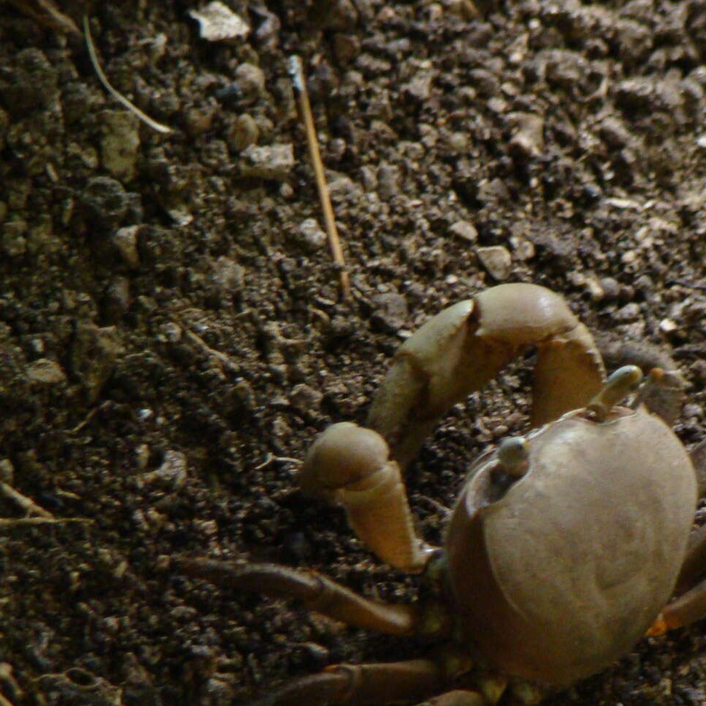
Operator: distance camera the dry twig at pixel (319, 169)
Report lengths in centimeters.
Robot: 30.8 cm
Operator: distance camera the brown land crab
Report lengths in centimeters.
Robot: 27.9 cm
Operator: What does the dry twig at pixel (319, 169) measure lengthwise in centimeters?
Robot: 4.1 cm
